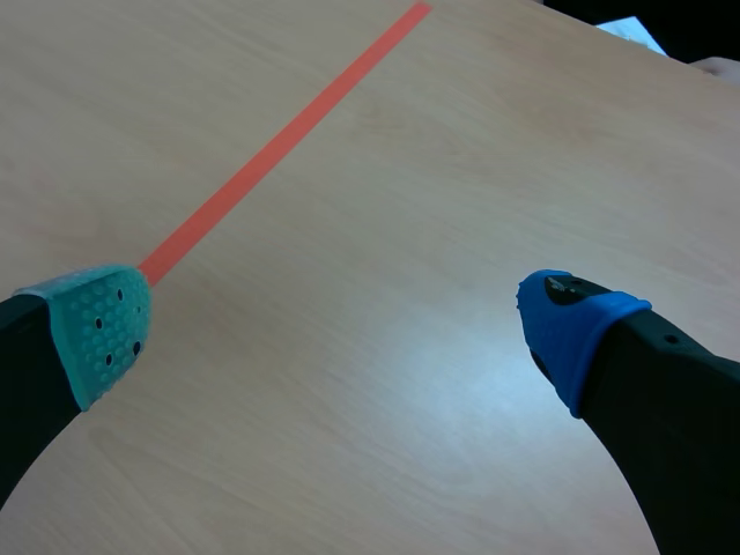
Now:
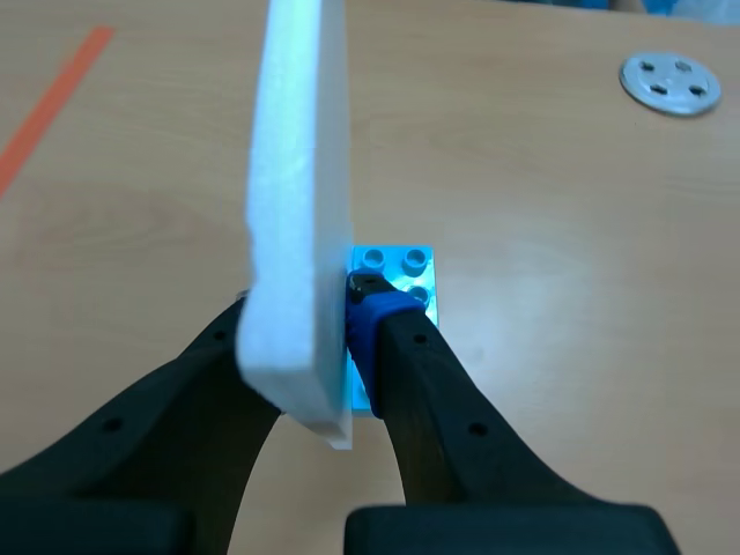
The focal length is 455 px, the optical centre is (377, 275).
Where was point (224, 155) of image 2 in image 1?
[501, 121]
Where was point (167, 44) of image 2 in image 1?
[473, 30]
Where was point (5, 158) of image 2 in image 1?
[358, 71]
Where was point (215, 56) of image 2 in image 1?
[506, 50]
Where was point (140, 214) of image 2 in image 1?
[439, 138]
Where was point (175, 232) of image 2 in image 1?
[459, 158]
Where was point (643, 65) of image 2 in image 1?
out of view
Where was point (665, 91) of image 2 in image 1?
out of view
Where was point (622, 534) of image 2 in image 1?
on the gripper
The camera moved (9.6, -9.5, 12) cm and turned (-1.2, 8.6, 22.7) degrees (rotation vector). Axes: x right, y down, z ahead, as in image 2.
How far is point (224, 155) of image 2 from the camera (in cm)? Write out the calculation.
Match in image 1: (501, 121)
Lens distortion: small
With the camera's turn undone = (501, 121) rotated by (1.2, -8.6, -22.7) degrees = (363, 91)
Disparity in x = 363 - 224 = 139 px
Pixels from centre = 363 - 377 = -14 px
Depth = (focal length * move right - pixels from centre * move ahead) / disparity = (455 * 9.6 - (-14) * 12) / 139 = (4368 - (-168)) / 139 = 4536 / 139 = 32.6 cm
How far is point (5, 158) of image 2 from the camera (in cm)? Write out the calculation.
Match in image 1: (358, 71)
Lens distortion: small
With the camera's turn undone = (358, 71) rotated by (1.2, -8.6, -22.7) degrees = (207, 91)
Disparity in x = 207 - 5 = 202 px
Pixels from centre = 207 - 377 = -170 px
Depth = (focal length * move right - pixels from centre * move ahead) / disparity = (455 * 9.6 - (-170) * 12) / 202 = (4368 - (-2040)) / 202 = 6408 / 202 = 31.7 cm
